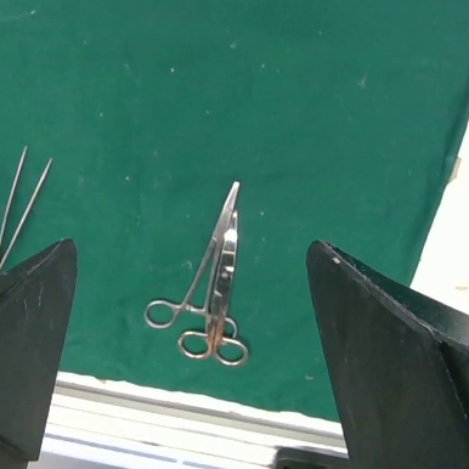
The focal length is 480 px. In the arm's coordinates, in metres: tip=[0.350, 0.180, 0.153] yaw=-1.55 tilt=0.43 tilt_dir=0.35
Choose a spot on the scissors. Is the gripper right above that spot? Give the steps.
Scissors: at (222, 248)
Going straight down, the gripper lands at: (230, 113)
Error right in the image ≈ -0.003 m
Error up in the image ≈ -0.094 m
Image right, in the arm's axes = (cos(yaw), sin(yaw)) = (cos(-1.55), sin(-1.55)) = (0.021, -1.000)
Image up, in the arm's axes = (-sin(yaw), cos(yaw)) = (1.000, 0.021)
Move = error right × image right + error up × image up = -0.003 × (0.021, -1.000) + (-0.094) × (1.000, 0.021) = (-0.094, 0.001) m
Target = tip + move = (0.350, 0.180) + (-0.094, 0.001) = (0.256, 0.181) m
Distance to move = √((-0.094)² + 0.001²) = 0.094 m
Lined up (within 0.02 m)? 0.094 ≥ 0.02, so no
